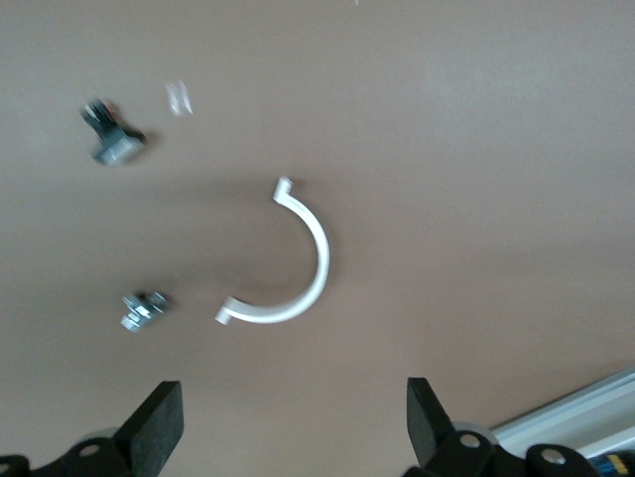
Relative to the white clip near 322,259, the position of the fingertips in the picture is lower.
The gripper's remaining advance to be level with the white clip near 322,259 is 283 millimeters.
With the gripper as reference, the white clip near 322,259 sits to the right.
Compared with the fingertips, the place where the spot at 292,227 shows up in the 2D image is higher.
